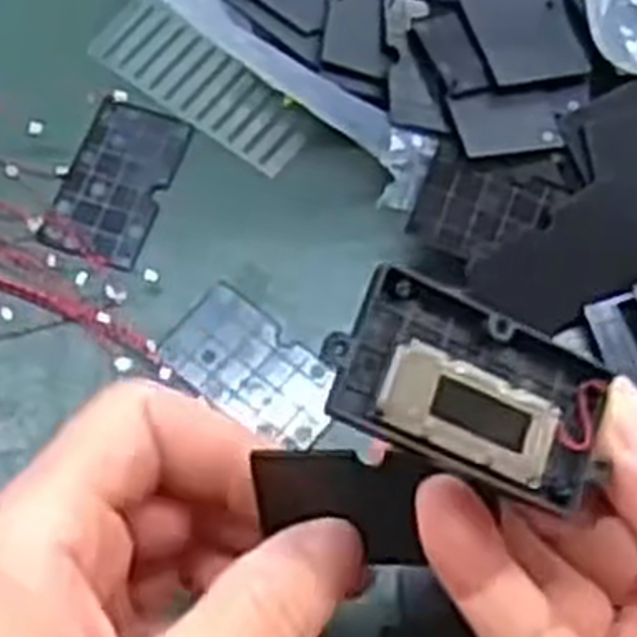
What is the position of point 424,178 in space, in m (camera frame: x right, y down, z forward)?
(0.028, -0.037, 0.341)

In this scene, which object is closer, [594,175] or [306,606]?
[306,606]

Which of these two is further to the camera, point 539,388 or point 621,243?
point 621,243

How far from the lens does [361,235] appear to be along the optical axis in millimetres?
356

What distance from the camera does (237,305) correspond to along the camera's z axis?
350 mm

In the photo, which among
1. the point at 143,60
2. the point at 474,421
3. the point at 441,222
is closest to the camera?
the point at 474,421

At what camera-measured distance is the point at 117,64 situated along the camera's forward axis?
375mm

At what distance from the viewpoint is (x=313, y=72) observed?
13.68 inches

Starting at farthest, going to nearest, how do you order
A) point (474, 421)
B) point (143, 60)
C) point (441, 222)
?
point (143, 60) → point (441, 222) → point (474, 421)

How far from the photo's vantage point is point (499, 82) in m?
0.35

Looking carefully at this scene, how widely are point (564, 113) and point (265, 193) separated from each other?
0.281 feet

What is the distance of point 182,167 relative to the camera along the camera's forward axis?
0.36m

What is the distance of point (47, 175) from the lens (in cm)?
36.1

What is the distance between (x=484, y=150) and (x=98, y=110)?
0.11 m

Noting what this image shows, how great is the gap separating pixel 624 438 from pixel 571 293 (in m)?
0.10

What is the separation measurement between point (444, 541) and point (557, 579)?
0.03 metres

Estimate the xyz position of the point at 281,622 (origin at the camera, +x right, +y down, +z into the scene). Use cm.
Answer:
(-0.7, 5.7, 24.0)

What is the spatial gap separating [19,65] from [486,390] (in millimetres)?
200

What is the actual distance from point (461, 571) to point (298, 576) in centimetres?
3.1

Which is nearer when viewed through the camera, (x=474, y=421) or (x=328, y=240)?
(x=474, y=421)

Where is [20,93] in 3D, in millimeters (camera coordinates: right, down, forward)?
(-87, -65, 370)

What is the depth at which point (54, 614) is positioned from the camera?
231 mm

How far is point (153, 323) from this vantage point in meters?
0.35
